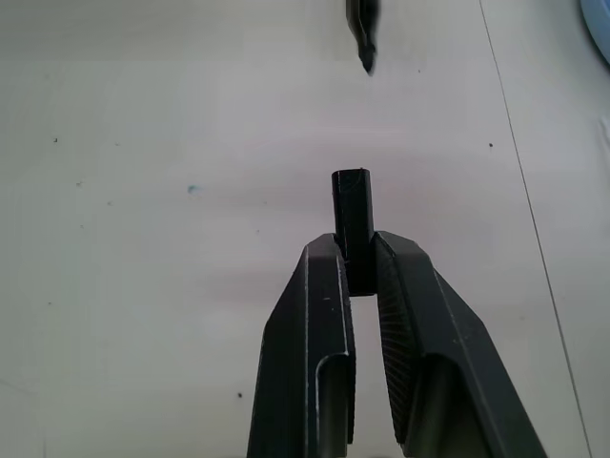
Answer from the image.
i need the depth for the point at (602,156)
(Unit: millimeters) It's 282 millimeters away.
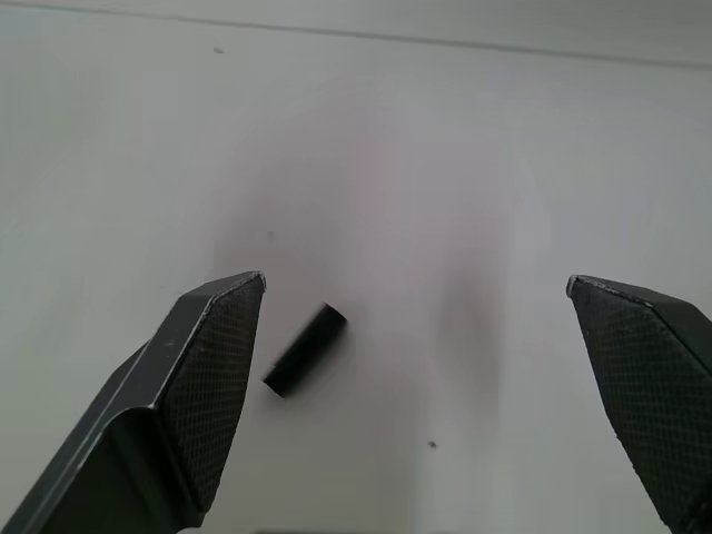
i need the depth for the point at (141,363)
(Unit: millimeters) It's 63 millimeters away.
